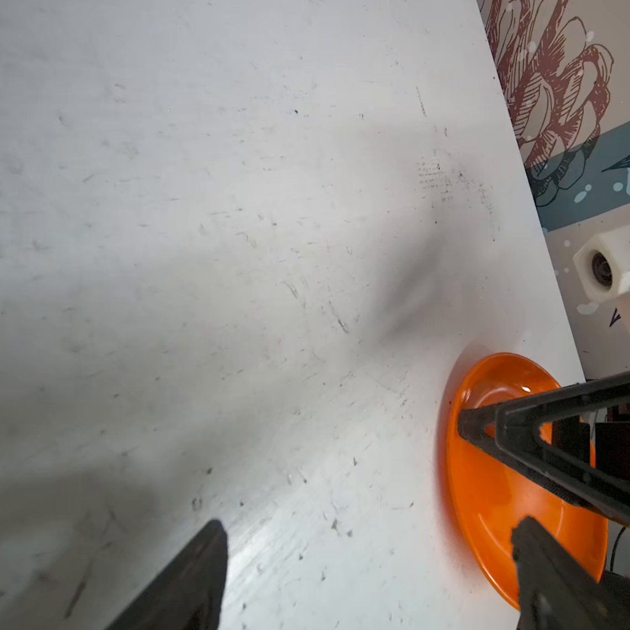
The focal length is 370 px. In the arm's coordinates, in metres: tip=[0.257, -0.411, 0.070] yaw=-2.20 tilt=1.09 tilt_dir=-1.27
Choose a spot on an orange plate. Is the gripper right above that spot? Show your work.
Orange plate: at (483, 497)
Going straight down, the gripper lands at: (250, 513)
Gap right in the image ≈ 0.165 m
Gap up in the image ≈ -0.007 m (as if seen from straight overhead; perspective puts the point's pixel above the landing spot)
Image right, in the arm's axes = (cos(yaw), sin(yaw)) = (cos(-2.20), sin(-2.20)) = (-0.589, -0.808)
Image up, in the arm's axes = (-sin(yaw), cos(yaw)) = (0.808, -0.589)
Move = gap right × image right + gap up × image up = 0.165 × (-0.589, -0.808) + (-0.007) × (0.808, -0.589) = (-0.103, -0.129) m
Target = tip + move = (0.257, -0.411) + (-0.103, -0.129) = (0.154, -0.540) m
Length of the move = √((-0.103)² + (-0.129)²) = 0.165 m
Lined up (within 0.02 m)? 0.165 ≥ 0.02, so no
